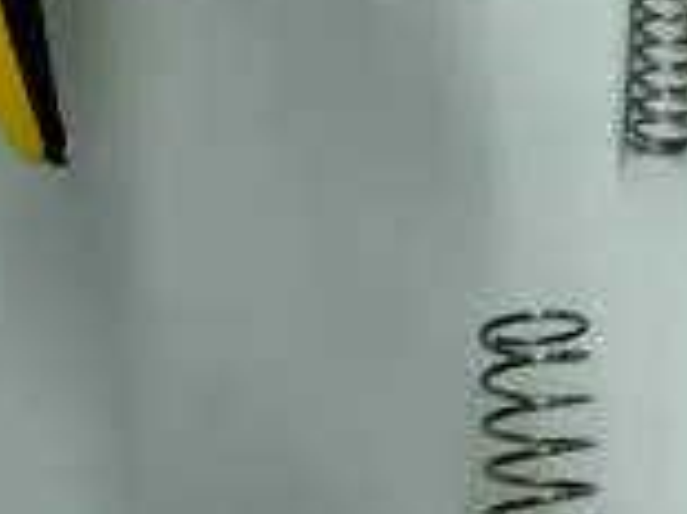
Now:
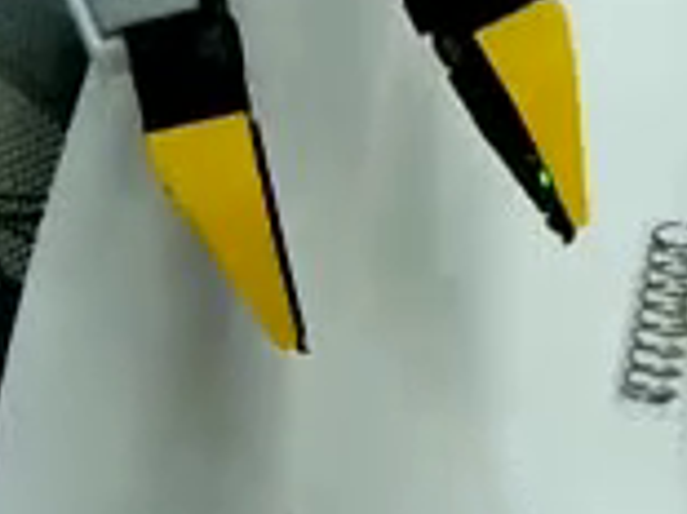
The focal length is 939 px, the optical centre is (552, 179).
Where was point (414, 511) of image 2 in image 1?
[375, 330]
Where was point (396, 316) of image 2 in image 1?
[328, 93]
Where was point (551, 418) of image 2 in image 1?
[540, 174]
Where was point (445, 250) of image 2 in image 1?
[381, 7]
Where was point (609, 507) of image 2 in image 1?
[628, 283]
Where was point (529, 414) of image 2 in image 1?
[509, 183]
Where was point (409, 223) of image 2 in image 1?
out of view
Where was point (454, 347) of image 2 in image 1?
[404, 117]
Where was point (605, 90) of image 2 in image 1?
out of view
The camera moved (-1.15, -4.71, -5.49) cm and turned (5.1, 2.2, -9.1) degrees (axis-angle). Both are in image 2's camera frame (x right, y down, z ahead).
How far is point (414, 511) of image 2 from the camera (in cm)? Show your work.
Match in image 1: (375, 330)
Lens distortion: too large to triangulate
Depth by eye: about 23.2 cm
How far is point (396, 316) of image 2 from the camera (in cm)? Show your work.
Match in image 1: (328, 93)
Lens distortion: small
Corrected for the turn = (328, 93) rotated by (-5.1, -2.2, 9.1) degrees = (301, 139)
Shift in y = 139 - 316 = -177 px
Pixels from centre = 139 - 179 = -40 px
Depth = (focal length * move down - pixels from centre * move ahead) / shift = (939 * (-4.71) - (-40) * (-5.49)) / (-177) = (-4422.69 - 219.6) / (-177) = -4642.29 / (-177) = 26.2 cm
